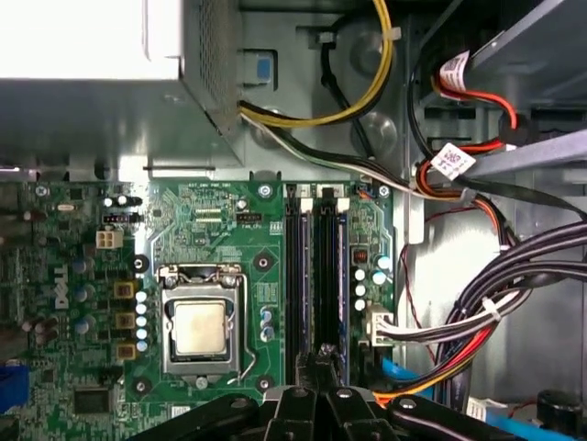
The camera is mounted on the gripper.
(1) How far does the camera sit from the motherboard at column 212, row 231? Measure in centimetres. Number only.
Solution: 22.1
(2) How far does the motherboard at column 212, row 231 sit from the processor socket at column 201, row 326? Measure in centimetres. Number only.
Solution: 5.7
(3) I'd like to know which is nearer the camera: the processor socket at column 201, row 326 or the point at column 540, row 32.
Solution: point at column 540, row 32
(4) How far does the point at column 57, row 57 lie from the point of view of this shot? Measure in centimetres. Number only.
Solution: 7.7
(5) Distance of the point at column 274, row 346 from the lens? Measure in centimetres. Number only.
Solution: 22.4
(6) How big is the depth gap between the point at column 292, row 91 and the point at column 80, row 147? Measure in centimetres. Number only.
Solution: 7.3
(7) Tell me the distance between the camera and the point at column 145, row 322. Measure in centimetres. Number only.
Solution: 21.3
(8) How far does the camera sit from the point at column 434, row 219? Measure in centimetres. Number only.
Solution: 24.3
